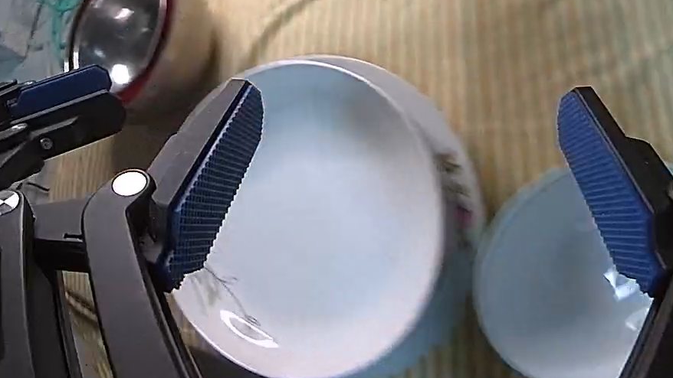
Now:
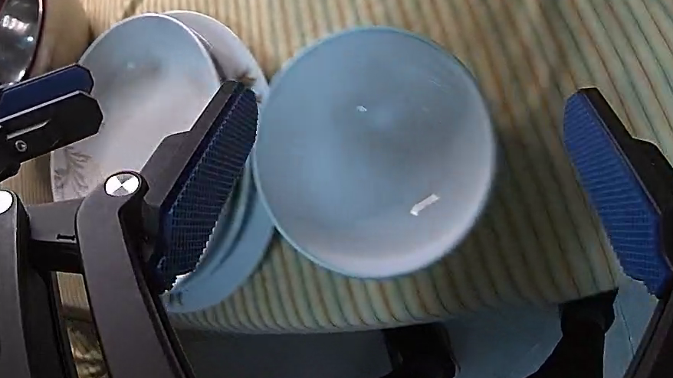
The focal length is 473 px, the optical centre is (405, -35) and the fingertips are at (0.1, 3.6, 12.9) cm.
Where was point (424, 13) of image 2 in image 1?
[643, 118]
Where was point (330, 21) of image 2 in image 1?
[541, 108]
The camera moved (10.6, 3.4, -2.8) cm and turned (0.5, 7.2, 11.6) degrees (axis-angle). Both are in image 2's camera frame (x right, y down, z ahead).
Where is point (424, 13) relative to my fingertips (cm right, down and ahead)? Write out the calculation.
In image 1: (643, 118)
Lens distortion: too large to triangulate
Depth by eye ≈ 26.9 cm
Right of the camera = (x - centre x) · depth / focal length = (424 - 405) · 26.9 / 473 = 1.1 cm
Down from the camera = (y - centre y) · depth / focal length = (13 - (-35)) · 26.9 / 473 = 2.7 cm
From the fingertips = (right, down, depth) - fingertips = (1.1, 2.7, 26.9) - (0.1, 3.6, 12.9) = (1.0, -0.9, 14.0) cm
Between the fingers? no
